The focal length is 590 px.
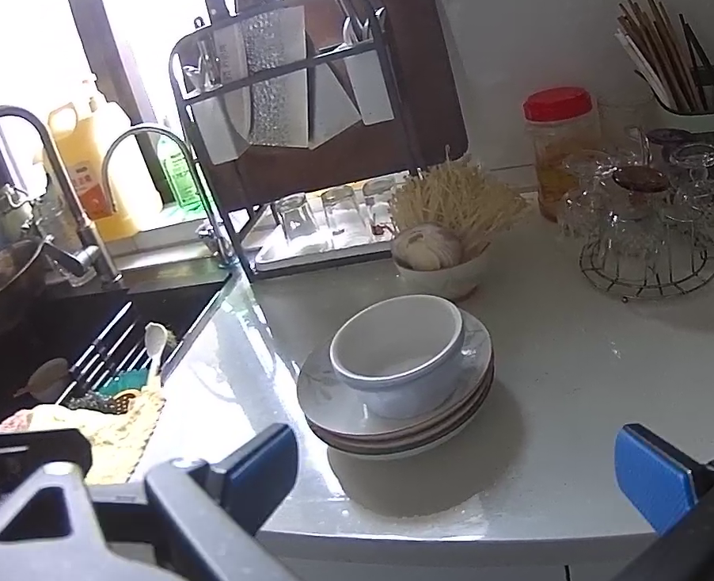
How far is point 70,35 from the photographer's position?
109.4cm

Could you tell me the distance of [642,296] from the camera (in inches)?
22.65

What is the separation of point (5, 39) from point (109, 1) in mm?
407

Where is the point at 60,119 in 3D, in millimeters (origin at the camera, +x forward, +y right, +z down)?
(1036, -608, -335)

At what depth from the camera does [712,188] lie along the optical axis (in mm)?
542

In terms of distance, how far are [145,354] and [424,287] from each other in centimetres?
56.5

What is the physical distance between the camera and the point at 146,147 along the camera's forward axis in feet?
3.772

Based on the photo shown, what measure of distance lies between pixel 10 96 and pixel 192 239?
701 mm

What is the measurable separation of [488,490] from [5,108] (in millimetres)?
991

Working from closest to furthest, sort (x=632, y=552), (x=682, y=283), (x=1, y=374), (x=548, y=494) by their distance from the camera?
(x=632, y=552), (x=548, y=494), (x=682, y=283), (x=1, y=374)

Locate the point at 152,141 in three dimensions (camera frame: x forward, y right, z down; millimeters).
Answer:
(1154, -438, -307)

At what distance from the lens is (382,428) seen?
19.00 inches

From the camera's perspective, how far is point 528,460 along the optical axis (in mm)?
449

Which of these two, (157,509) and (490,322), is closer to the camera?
(157,509)

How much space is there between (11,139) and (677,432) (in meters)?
1.588

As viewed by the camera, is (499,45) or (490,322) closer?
(490,322)

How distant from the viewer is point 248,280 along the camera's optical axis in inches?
34.57

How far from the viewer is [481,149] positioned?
84.1cm

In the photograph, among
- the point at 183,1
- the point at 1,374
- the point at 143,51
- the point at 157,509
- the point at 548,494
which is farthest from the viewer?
the point at 1,374

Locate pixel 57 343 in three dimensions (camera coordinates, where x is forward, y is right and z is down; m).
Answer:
(1.197, -0.683, 0.116)

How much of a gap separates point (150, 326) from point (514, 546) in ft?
2.391

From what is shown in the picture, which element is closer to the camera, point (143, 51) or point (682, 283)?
point (682, 283)

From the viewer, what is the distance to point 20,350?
3.913 feet
